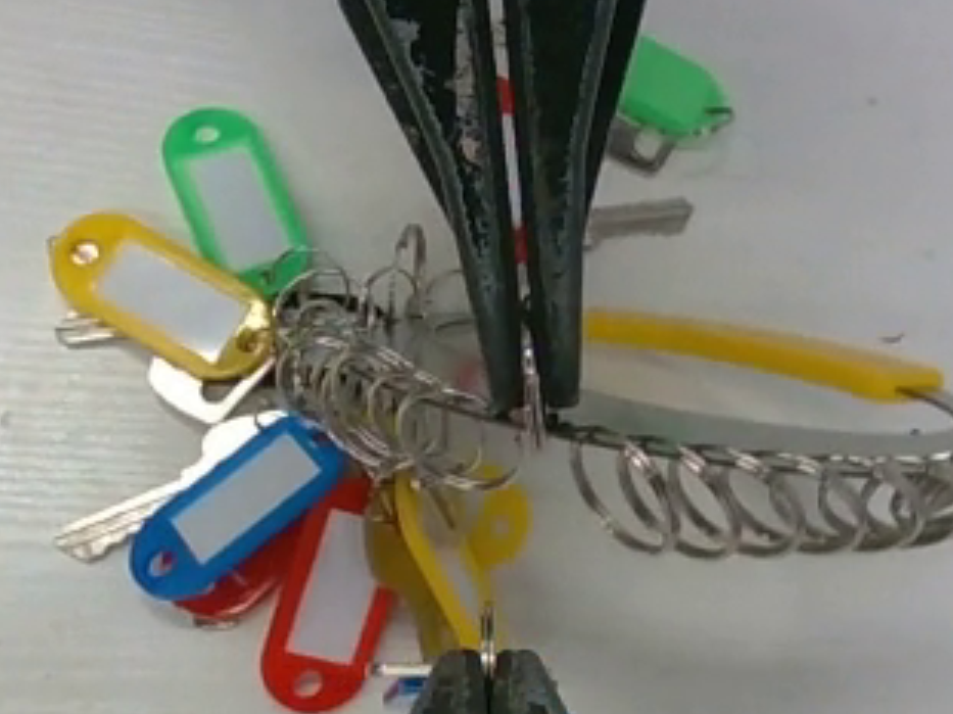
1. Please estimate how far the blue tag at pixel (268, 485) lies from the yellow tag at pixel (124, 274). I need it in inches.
2.3 inches
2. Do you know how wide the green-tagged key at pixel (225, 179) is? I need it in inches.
0.9 inches
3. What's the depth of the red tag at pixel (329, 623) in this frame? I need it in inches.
9.6 inches
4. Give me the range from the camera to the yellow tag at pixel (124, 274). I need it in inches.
9.9 inches
